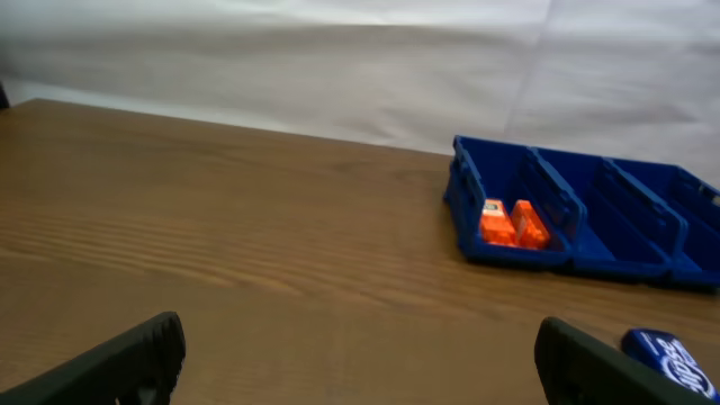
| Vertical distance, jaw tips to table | 16 cm. |
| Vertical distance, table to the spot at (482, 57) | 16 cm. |
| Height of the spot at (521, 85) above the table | 13 cm. |
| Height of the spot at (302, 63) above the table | 11 cm. |
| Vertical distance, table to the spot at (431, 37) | 17 cm. |
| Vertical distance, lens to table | 25 cm. |
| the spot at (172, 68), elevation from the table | 8 cm. |
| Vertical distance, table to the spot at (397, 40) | 16 cm. |
